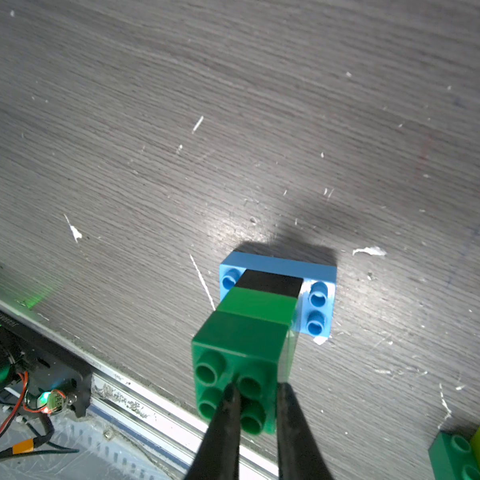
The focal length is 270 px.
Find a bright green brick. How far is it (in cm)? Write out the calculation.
Pixel: (271, 307)
Edges: (224, 297), (294, 312)
Size in pixels = √((294 - 224)² + (312 - 297)²) = 72 px
Real size ≈ 3.1 cm
Depth = focal length × real size / size in pixels = 270 × 3.1 / 72 = 11.6 cm
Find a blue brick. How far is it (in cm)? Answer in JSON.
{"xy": [319, 275], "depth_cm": 13.8}
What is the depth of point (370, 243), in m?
0.139
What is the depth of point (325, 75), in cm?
12.1
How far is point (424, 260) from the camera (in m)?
0.134
